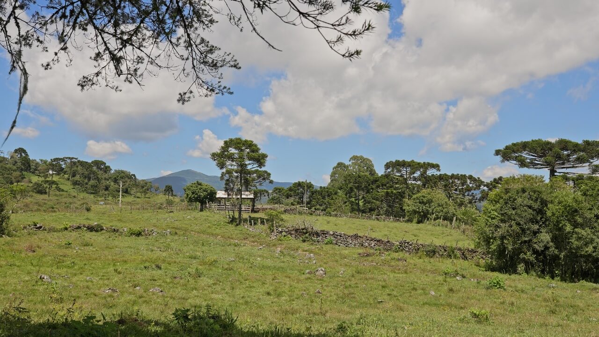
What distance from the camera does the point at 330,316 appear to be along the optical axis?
36.6ft

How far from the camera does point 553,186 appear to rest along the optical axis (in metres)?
25.2

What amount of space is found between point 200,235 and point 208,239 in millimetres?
3448

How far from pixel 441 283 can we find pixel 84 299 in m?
17.4

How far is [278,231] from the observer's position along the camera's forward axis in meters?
37.2

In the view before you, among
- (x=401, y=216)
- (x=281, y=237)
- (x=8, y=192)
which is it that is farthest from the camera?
(x=401, y=216)

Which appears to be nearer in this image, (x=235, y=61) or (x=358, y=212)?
(x=235, y=61)

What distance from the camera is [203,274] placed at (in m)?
17.1

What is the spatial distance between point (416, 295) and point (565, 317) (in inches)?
221

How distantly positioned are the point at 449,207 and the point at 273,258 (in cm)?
4200

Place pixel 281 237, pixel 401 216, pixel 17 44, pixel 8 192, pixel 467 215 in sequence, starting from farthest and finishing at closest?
1. pixel 401 216
2. pixel 467 215
3. pixel 281 237
4. pixel 8 192
5. pixel 17 44

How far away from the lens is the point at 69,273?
593 inches

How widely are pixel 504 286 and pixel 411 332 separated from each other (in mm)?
11572

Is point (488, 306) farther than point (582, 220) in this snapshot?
No

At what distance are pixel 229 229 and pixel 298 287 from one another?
2406 centimetres

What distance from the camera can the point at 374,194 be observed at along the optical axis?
69.9m

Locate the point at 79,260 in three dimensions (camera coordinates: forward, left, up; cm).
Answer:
(1766, 1252, -521)

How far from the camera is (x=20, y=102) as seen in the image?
5723 millimetres

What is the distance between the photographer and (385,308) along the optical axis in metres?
12.9

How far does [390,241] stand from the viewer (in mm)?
32625

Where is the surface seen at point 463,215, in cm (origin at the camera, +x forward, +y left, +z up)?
(4825, -2554, -732)

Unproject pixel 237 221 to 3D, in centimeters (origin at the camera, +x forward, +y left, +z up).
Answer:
(4288, 852, -735)

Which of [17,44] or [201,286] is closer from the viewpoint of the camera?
[17,44]
